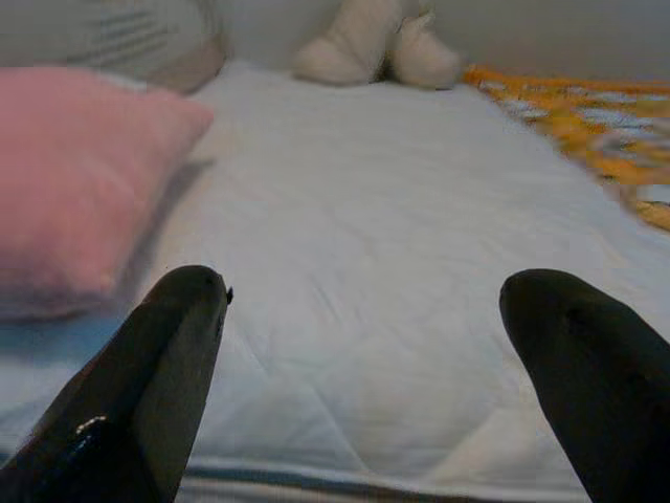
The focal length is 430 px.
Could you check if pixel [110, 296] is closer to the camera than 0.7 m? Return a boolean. true
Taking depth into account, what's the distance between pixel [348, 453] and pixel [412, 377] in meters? 0.077 m
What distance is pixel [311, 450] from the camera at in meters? 0.322 m
